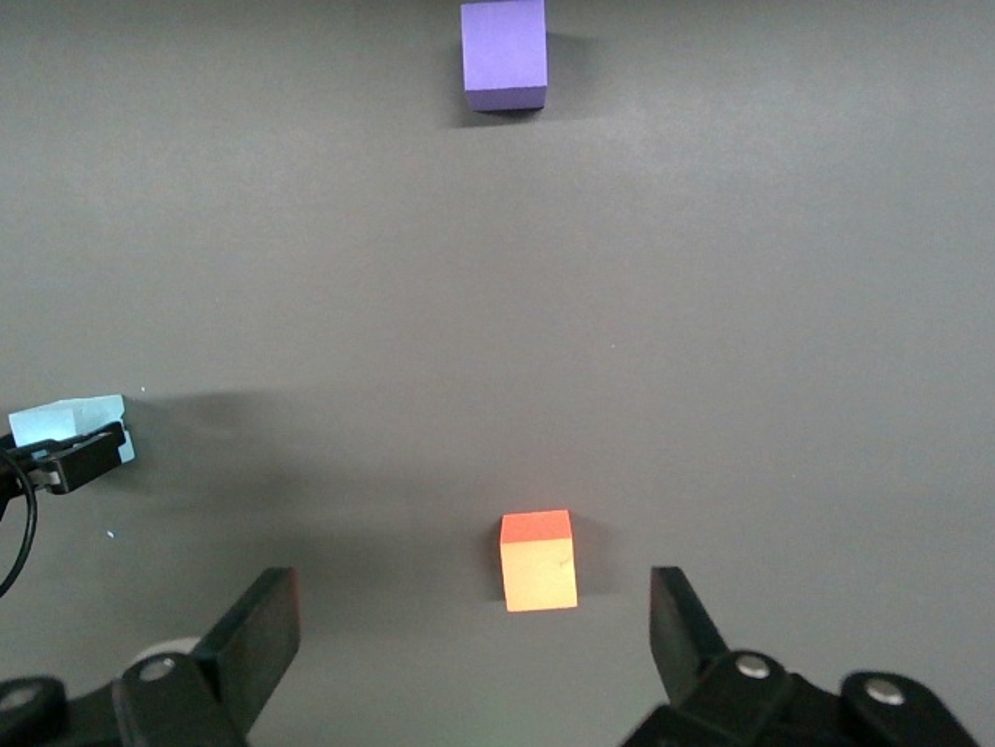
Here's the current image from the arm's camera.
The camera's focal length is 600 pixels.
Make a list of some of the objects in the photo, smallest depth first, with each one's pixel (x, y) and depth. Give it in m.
- purple cube: [504, 41], 0.437 m
- orange cube: [537, 551], 0.503 m
- light blue cube: [61, 419], 0.504 m

